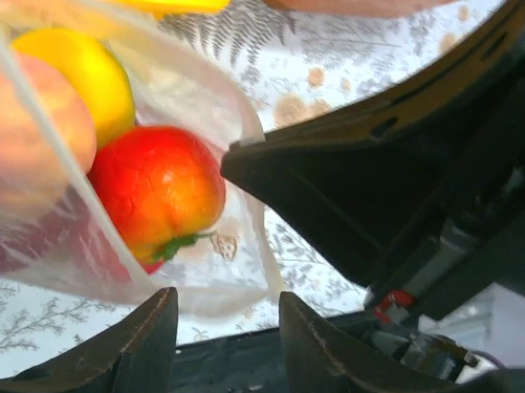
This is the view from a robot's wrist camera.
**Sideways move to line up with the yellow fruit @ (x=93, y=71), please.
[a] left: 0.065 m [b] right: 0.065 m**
a

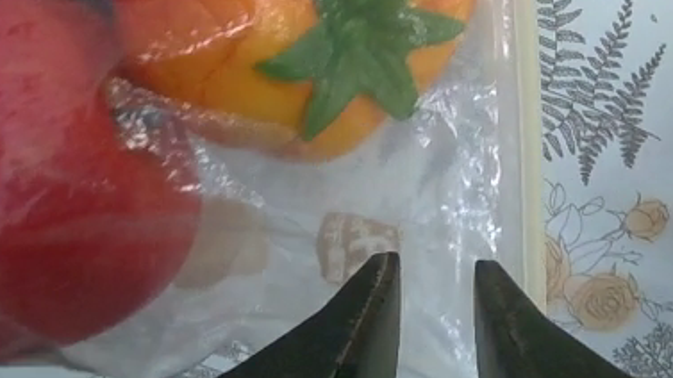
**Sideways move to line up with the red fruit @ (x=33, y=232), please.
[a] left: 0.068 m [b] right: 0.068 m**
a

